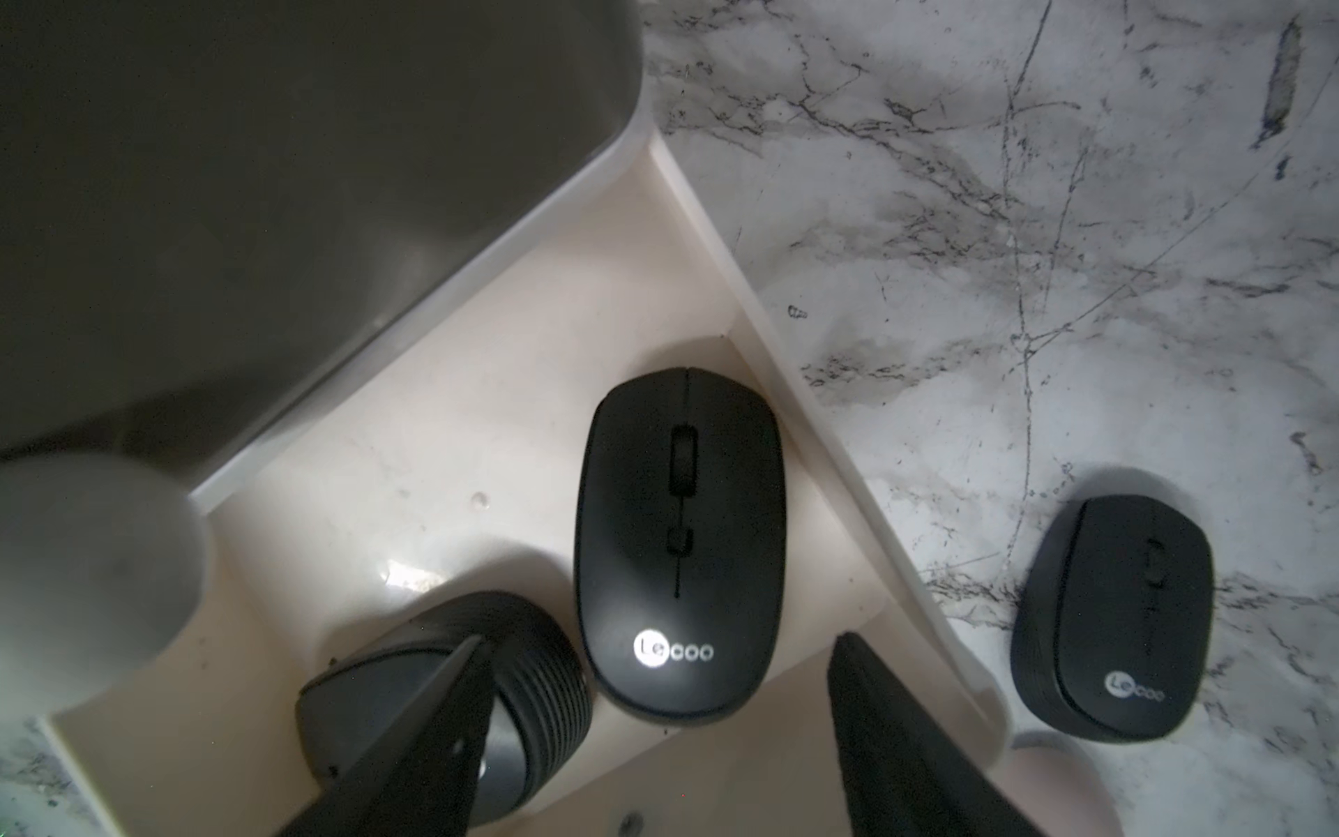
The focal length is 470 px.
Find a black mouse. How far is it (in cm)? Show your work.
Position in the image: (681, 513)
Edge pixels: (576, 540), (785, 551)
Size in the image = √((785 − 576)² + (551 − 540)²) = 209 px
True size ≈ 5.6 cm
Depth = focal length × true size ÷ size in the image = 470 × 5.6 ÷ 209 = 12.6 cm
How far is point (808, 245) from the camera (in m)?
0.21
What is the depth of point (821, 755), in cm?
13.0
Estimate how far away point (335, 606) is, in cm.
15.8
